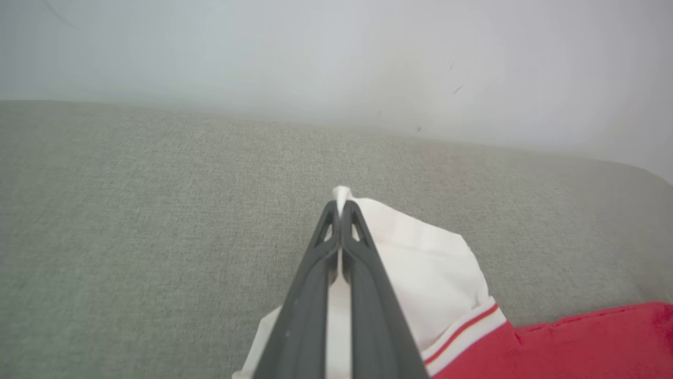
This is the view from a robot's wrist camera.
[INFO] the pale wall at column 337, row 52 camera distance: 36 centimetres
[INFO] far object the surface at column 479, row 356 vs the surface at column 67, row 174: the surface at column 67, row 174
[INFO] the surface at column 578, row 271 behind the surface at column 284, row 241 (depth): 4 centimetres
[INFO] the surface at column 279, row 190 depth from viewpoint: 20 centimetres
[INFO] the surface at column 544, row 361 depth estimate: 15 centimetres
